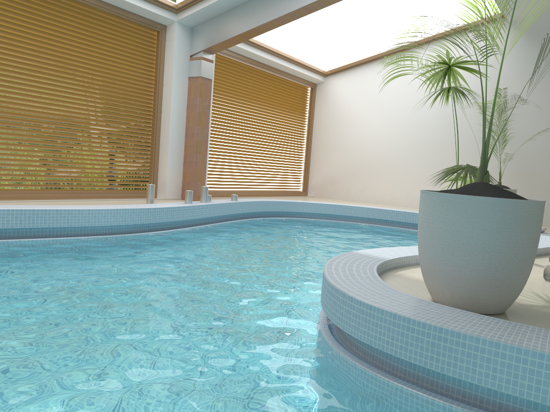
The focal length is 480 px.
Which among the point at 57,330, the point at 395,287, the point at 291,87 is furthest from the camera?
the point at 291,87

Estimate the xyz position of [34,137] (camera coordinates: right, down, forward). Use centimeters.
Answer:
(-344, -98, 681)

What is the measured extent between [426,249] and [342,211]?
677 cm

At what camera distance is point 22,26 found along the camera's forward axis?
21.2 ft

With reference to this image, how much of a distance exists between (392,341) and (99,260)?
9.93ft

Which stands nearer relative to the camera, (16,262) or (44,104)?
(16,262)

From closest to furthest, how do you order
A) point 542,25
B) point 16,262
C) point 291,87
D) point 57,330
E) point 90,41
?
point 57,330
point 16,262
point 90,41
point 542,25
point 291,87

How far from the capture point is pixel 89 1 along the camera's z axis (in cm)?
700

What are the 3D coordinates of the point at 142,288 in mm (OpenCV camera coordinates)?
(-985, 613, 3542)

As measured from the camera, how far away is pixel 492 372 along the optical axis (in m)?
1.96

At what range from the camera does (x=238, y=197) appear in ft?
32.9

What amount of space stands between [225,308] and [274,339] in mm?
618

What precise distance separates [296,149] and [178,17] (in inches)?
214

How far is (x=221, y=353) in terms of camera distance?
2.44 m

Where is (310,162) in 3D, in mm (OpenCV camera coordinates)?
(962, -1179, 12832)

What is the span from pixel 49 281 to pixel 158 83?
5.42 meters

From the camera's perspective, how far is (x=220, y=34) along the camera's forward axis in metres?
8.06

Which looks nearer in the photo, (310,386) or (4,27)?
(310,386)

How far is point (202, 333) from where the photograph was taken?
2707 millimetres

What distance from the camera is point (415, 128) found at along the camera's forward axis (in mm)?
11228

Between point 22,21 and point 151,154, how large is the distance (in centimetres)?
277

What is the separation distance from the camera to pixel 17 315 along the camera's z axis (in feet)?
9.09

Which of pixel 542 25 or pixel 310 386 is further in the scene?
pixel 542 25
